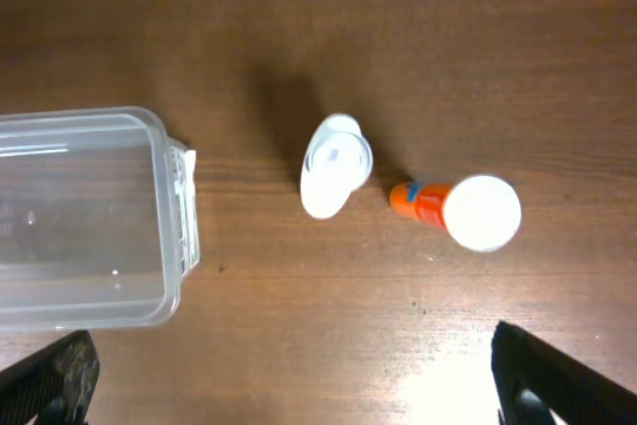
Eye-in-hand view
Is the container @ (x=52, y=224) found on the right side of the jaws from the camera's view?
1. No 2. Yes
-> 1
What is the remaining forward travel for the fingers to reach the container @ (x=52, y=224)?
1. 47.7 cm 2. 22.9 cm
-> 2
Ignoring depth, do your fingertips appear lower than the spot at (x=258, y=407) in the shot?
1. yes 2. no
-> 2
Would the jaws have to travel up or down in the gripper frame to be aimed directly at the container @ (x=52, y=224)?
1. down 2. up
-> 1
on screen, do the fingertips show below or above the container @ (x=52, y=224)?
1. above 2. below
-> 2
